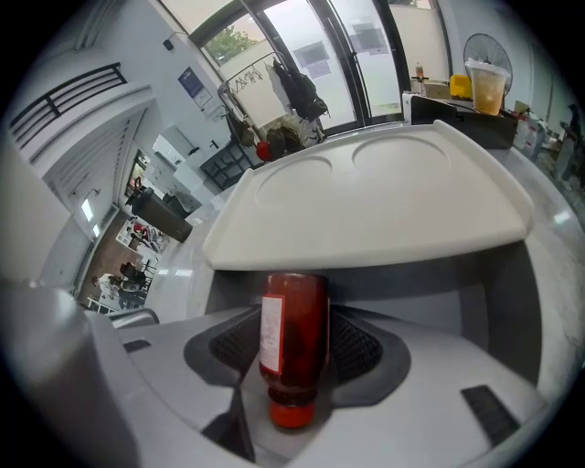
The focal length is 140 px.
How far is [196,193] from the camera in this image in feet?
7.511

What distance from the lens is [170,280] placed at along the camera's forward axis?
0.957 feet

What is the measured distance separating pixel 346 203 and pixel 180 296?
34.9 cm

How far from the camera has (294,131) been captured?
1.984 m

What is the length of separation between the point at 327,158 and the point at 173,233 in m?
0.476

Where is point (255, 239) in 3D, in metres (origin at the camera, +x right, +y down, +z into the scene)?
(-0.031, 0.001, 0.101)

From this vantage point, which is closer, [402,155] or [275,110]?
[402,155]

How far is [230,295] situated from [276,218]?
0.289ft

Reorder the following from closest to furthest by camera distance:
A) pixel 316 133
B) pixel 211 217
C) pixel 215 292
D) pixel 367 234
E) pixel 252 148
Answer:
pixel 367 234 → pixel 215 292 → pixel 211 217 → pixel 316 133 → pixel 252 148

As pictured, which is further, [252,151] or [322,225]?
[252,151]

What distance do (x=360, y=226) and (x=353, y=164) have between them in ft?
0.209

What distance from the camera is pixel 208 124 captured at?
5.396 feet

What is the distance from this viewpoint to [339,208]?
0.085m

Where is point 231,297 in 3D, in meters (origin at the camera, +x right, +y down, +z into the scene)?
(-0.063, 0.059, 0.122)

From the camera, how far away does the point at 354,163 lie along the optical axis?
105 mm

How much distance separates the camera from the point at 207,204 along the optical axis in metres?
0.458

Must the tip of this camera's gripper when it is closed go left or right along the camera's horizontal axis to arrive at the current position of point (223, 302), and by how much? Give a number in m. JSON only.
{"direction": "left", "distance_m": 0.062}

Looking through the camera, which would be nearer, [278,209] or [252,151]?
[278,209]

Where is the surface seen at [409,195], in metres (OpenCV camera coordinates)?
(0.070, -0.026, 0.069)

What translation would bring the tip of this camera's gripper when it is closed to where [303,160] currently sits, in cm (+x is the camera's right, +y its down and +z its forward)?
(1.5, -14.0, 3.6)

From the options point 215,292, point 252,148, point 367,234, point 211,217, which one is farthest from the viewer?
point 252,148

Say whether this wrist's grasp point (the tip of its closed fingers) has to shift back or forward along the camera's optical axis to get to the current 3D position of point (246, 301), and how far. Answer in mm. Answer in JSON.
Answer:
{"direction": "forward", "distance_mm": 26}

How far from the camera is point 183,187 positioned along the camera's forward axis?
2.235 metres

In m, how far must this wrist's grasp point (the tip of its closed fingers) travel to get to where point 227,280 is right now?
0.061

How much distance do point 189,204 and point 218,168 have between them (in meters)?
1.127

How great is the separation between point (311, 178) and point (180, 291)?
1.118 ft

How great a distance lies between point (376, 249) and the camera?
0.063 metres
